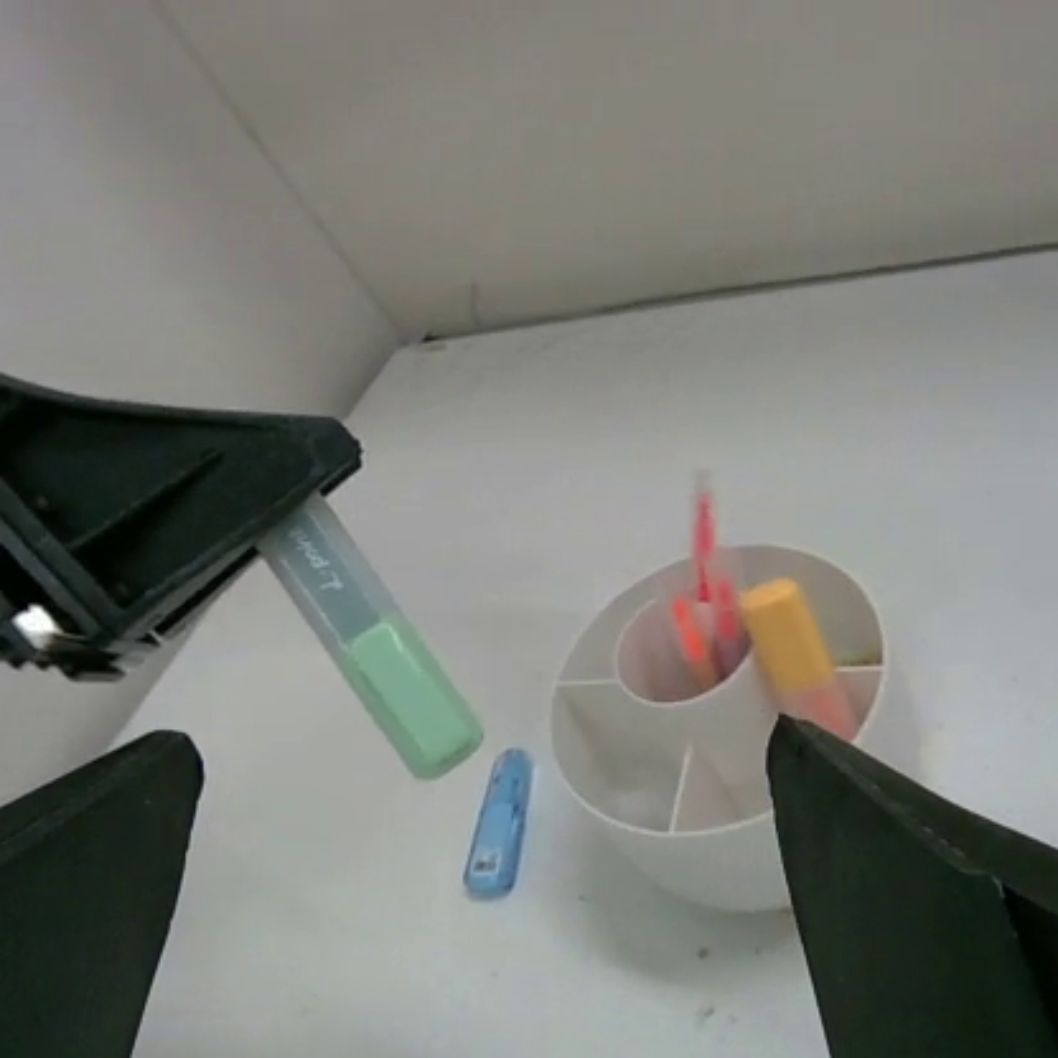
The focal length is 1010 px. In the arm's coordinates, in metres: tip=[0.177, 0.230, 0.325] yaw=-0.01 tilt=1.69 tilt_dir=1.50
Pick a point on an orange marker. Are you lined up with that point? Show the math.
Orange marker: pixel (792, 649)
Going straight down, the gripper lands: below the picture
Gap right in the picture ~ 0.023 m
Gap up in the picture ~ 0.165 m
Picture right, in the arm's axes = (cos(yaw), sin(yaw)) = (cos(-0.01), sin(-0.01)) = (1.000, -0.010)
Picture up, in the arm's axes = (-sin(yaw), cos(yaw)) = (0.010, 1.000)
Move = gap right * picture right + gap up * picture up = 0.023 * (1.000, -0.010) + 0.165 * (0.010, 1.000) = (0.025, 0.165) m
Target = tip + move = (0.177, 0.230) + (0.025, 0.165) = (0.202, 0.395) m
Distance to move = sqrt(0.025**2 + 0.165**2) = 0.167 m
Lined up (within 0.02 m)? 0.167 >= 0.02, so no
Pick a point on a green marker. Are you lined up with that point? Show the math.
Green marker: pixel (400, 685)
Going straight down, the gripper lands: below the picture
Gap right in the picture ~ -0.067 m
Gap up in the picture ~ 0.097 m
Picture right, in the arm's axes = (cos(yaw), sin(yaw)) = (cos(-0.01), sin(-0.01)) = (1.000, -0.010)
Picture up, in the arm's axes = (-sin(yaw), cos(yaw)) = (0.010, 1.000)
Move = gap right * picture right + gap up * picture up = -0.067 * (1.000, -0.010) + 0.097 * (0.010, 1.000) = (-0.066, 0.098) m
Target = tip + move = (0.177, 0.230) + (-0.066, 0.098) = (0.111, 0.328) m
Distance to move = sqrt((-0.066)**2 + 0.098**2) = 0.118 m
Lined up (within 0.02 m)? 0.118 >= 0.02, so no
